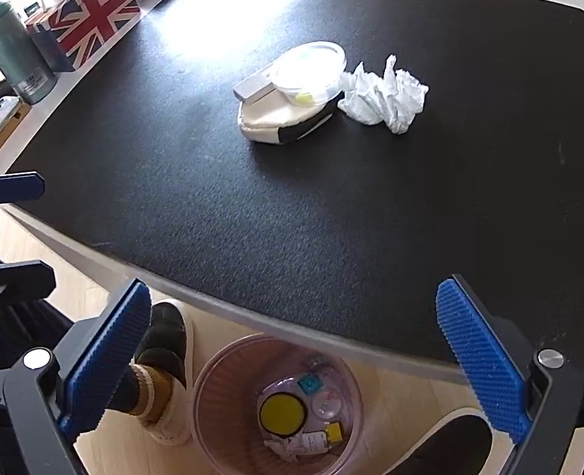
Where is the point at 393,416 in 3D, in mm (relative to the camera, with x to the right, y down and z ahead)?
(168, 307, 564)

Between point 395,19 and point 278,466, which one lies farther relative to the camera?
point 278,466

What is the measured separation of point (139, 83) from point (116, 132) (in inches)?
3.05

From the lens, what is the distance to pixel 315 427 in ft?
1.844

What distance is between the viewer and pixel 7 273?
0.118 m

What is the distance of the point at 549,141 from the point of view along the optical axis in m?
0.231

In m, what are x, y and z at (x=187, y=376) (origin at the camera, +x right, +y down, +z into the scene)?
(-0.189, 0.259, 0.636)

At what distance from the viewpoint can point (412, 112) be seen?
0.247 m

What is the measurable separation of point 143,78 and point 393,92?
0.292 metres

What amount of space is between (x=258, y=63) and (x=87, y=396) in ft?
1.124

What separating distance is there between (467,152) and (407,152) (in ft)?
0.147

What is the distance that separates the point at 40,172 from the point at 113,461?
0.588 m

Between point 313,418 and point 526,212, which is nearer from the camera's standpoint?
point 526,212

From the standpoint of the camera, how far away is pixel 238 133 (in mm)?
297

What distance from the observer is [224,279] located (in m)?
0.235

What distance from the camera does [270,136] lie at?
27.1 cm

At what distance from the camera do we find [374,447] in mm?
546

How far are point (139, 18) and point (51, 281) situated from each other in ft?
1.684

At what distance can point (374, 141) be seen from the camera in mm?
264

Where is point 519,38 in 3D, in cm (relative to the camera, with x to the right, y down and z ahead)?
(23.9, -19.6, 29.3)

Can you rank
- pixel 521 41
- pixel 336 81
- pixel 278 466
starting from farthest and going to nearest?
1. pixel 278 466
2. pixel 521 41
3. pixel 336 81

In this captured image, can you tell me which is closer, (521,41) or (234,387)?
(521,41)

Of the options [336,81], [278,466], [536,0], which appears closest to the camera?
[336,81]
